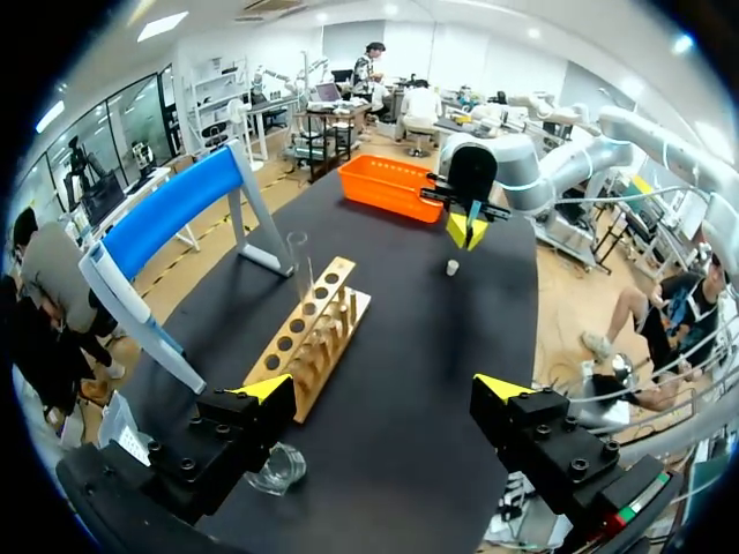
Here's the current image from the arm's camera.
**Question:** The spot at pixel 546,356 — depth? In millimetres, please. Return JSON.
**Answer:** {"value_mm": 1197}

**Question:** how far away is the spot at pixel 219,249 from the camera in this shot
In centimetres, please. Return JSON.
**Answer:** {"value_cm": 156.7}

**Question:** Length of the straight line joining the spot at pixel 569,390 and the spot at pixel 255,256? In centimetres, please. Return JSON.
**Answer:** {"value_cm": 132.0}

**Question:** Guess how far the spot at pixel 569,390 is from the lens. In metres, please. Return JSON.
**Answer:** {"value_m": 0.824}

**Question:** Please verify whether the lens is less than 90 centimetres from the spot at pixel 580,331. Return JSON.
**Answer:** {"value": false}

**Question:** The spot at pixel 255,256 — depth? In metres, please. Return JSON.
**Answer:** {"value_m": 0.477}

